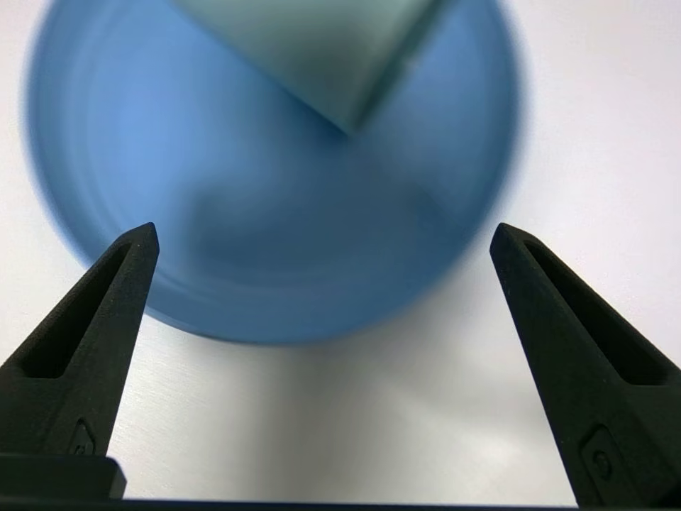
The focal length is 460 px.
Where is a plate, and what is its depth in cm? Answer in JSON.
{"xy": [318, 221], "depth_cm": 20.0}
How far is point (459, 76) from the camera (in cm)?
19.9
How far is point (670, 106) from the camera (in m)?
0.210
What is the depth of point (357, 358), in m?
0.196
